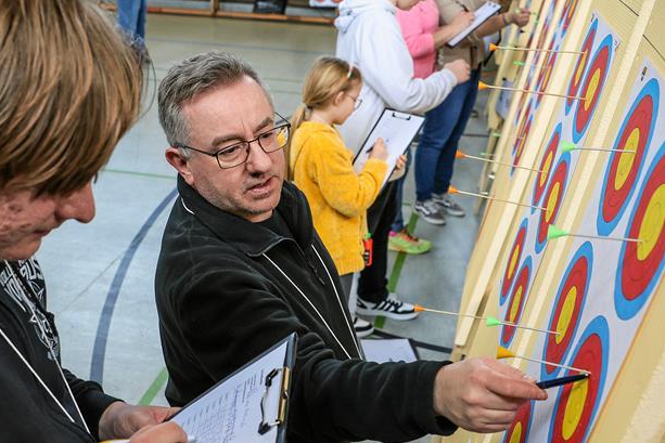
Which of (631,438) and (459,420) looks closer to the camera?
(631,438)

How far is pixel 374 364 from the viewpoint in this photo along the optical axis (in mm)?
1137

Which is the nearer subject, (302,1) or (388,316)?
(388,316)

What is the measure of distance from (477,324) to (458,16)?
2.16 meters

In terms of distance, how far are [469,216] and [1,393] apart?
13.4ft

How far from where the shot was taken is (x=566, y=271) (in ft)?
3.75

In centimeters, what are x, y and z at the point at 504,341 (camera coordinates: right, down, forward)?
(32, 23, 145)

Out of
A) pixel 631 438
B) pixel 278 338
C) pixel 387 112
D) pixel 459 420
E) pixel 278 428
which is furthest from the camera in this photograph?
pixel 387 112

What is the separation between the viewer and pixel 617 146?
1.09 metres

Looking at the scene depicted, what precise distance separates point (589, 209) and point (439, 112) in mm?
3174

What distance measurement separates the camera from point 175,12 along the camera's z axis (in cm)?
1115

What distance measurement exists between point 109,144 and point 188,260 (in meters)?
0.52

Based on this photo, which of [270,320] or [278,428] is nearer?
[278,428]

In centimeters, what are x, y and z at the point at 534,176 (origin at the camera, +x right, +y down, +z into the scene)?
(52, -12, 203)

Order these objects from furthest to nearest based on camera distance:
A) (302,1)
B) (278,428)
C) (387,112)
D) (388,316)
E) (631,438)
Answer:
1. (302,1)
2. (388,316)
3. (387,112)
4. (278,428)
5. (631,438)

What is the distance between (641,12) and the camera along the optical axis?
3.99 feet

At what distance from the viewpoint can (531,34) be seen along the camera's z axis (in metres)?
3.82

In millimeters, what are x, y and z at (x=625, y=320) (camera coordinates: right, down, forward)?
(292, 99, 768)

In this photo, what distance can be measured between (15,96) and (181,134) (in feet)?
2.44

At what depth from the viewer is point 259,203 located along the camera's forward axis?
4.62 feet

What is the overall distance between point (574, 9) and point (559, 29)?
7.2 inches

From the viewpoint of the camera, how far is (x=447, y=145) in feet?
14.9

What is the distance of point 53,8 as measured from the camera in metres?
0.75
